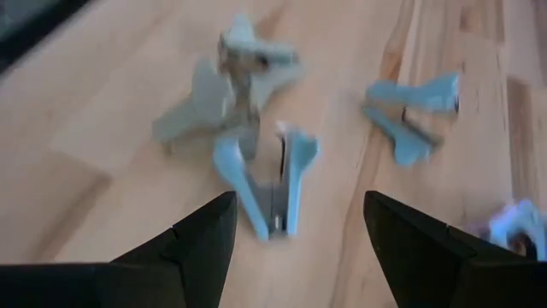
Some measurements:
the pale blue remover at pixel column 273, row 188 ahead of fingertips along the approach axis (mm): 29
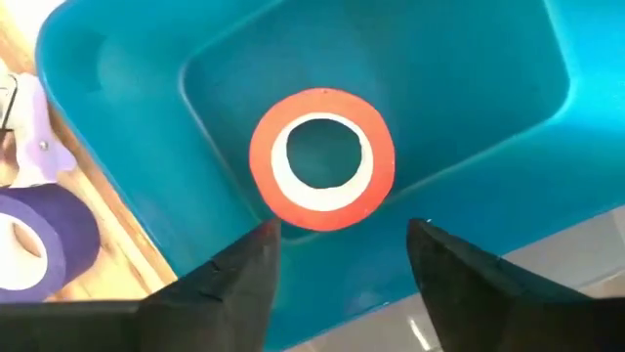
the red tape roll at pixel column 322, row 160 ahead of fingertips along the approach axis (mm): 59
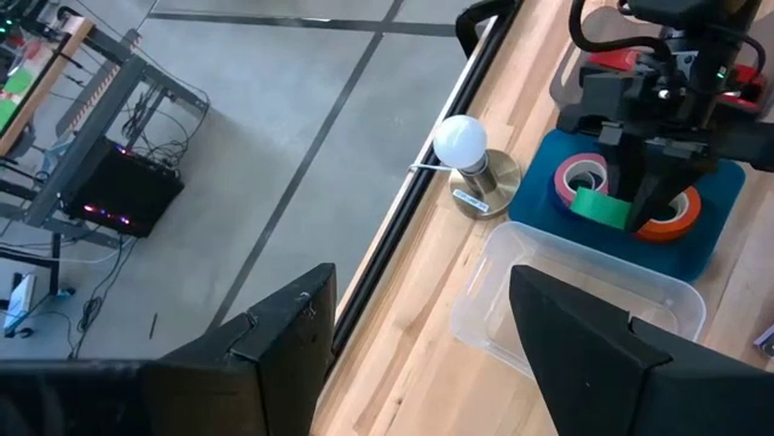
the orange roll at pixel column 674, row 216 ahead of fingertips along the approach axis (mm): 267
